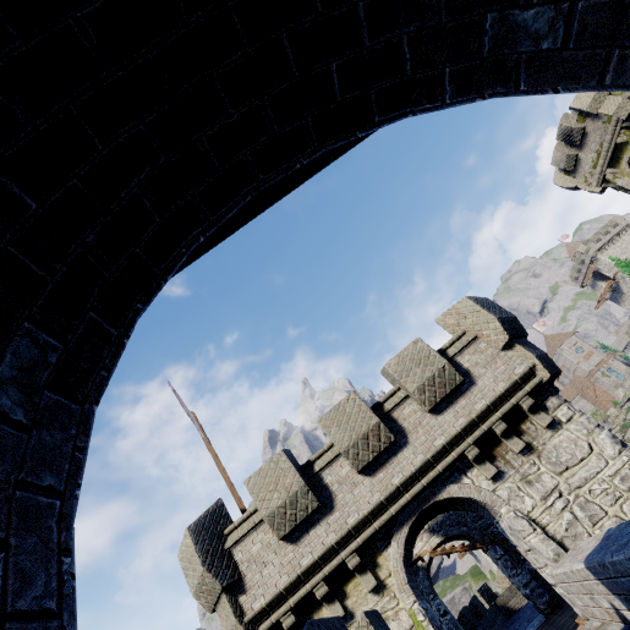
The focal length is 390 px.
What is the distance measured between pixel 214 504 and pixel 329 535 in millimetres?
3563

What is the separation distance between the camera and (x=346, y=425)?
10473mm

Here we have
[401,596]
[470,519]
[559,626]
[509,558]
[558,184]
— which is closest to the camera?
[401,596]

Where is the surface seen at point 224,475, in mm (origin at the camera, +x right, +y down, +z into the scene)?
(-2832, 5154, 12314)

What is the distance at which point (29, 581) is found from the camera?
103 centimetres

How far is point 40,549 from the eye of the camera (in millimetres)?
1119

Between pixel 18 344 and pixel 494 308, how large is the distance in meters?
12.1

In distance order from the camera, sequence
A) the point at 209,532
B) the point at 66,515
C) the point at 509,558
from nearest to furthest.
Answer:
the point at 66,515 → the point at 209,532 → the point at 509,558

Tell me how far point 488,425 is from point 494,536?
8585mm

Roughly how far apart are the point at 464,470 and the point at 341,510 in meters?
3.34

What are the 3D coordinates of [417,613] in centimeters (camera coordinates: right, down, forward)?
(232, 669, 823)

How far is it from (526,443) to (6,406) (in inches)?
436

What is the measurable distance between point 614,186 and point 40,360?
38018 millimetres

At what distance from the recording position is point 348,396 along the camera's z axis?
10953 millimetres

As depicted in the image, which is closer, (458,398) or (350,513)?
(350,513)

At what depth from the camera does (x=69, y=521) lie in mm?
1269

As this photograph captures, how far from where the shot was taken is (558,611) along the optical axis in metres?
12.8

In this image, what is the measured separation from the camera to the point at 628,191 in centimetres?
2904

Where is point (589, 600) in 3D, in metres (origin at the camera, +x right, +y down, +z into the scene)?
(5.02, 5.21, 6.59)

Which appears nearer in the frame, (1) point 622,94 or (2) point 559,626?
(2) point 559,626

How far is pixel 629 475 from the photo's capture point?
8609mm

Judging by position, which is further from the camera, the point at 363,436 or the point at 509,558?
the point at 509,558

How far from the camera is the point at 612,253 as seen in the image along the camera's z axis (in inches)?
2876
